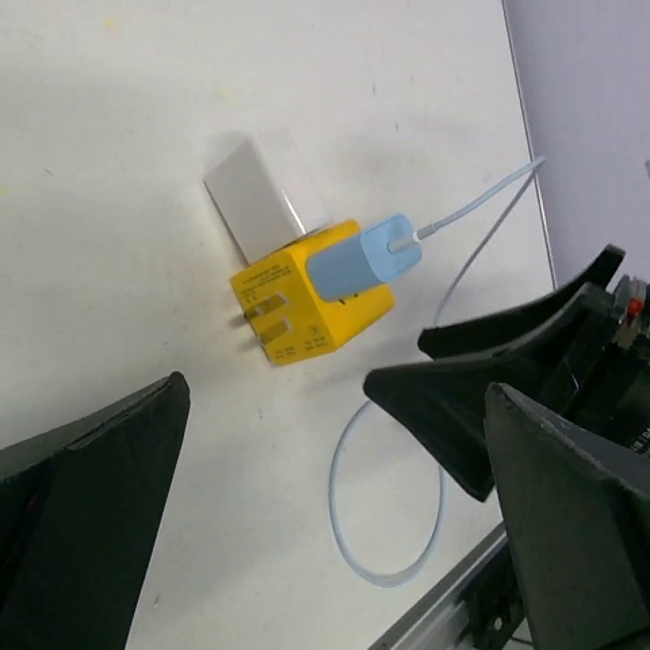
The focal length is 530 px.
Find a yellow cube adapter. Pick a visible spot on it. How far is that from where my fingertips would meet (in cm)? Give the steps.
Where the fingertips would meet: at (334, 391), depth ≈ 14.9 cm
Yellow cube adapter: at (298, 325), depth ≈ 28.9 cm
Ahead = object depth - fingertip depth = 28.9 - 14.9 = 14.0 cm
Right of the fingertips ≈ -2.5 cm
Down from the fingertips ≈ -1.9 cm
Total distance = √(ahead² + right² + down²) = √(14.0² + (-2.5)² + (-1.9)²) = 14.3 cm
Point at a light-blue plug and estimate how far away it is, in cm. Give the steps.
Position in the image: (355, 264)
Edges: (315, 285), (398, 245)
Span in pixels = √((398 - 315)² + (285 - 245)²) = 92 px
Actual span ≈ 4.7 cm
Depth = focal length · actual span / span in pixels = 530 · 4.7 / 92 = 27.1 cm
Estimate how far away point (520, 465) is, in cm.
11.7
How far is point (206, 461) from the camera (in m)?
0.286
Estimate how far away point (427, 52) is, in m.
0.494
